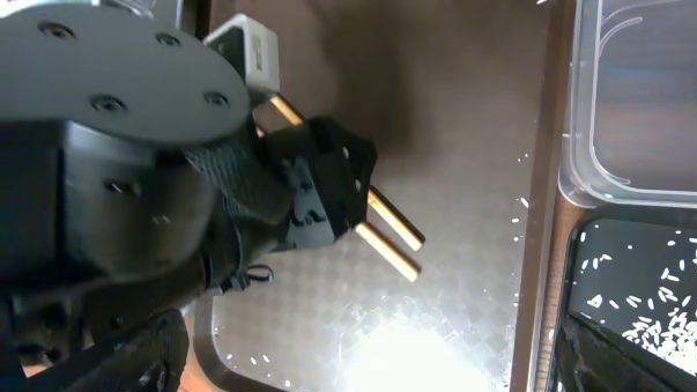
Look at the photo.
Q1. Camera view: the black tray seen at x=620, y=227 left or right of the gripper?
A1. right

Q2. what depth is the black tray seen at x=620, y=227 at
A2. 22.9 cm

